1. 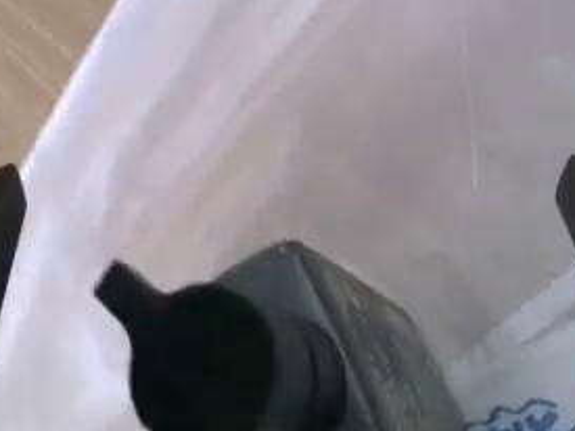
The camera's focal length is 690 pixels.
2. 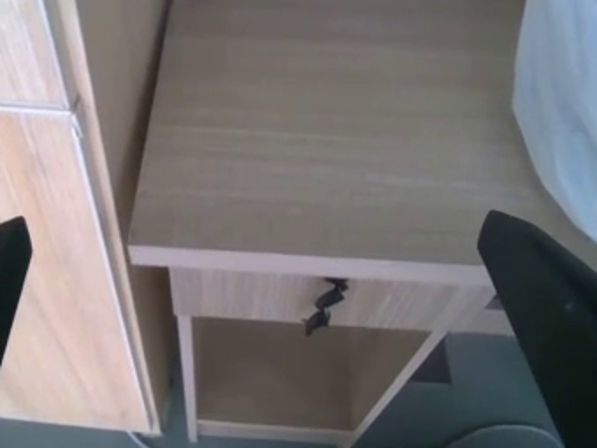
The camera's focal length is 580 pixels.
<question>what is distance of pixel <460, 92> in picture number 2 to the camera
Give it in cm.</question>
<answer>60.0 cm</answer>
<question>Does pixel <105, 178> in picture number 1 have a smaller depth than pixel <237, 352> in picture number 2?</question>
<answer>Yes</answer>
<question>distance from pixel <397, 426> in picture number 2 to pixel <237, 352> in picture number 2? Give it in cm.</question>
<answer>33.7 cm</answer>
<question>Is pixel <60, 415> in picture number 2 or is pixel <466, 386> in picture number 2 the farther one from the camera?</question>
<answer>Pixel <466, 386> in picture number 2</answer>
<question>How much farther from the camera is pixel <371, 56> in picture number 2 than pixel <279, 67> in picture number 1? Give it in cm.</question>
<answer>40.4 cm</answer>
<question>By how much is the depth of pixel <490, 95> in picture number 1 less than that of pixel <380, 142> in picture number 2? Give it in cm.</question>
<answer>29.5 cm</answer>
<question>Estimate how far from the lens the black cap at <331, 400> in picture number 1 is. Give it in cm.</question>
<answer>12.9 cm</answer>
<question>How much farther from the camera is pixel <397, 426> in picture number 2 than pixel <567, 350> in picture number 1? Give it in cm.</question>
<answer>90.9 cm</answer>
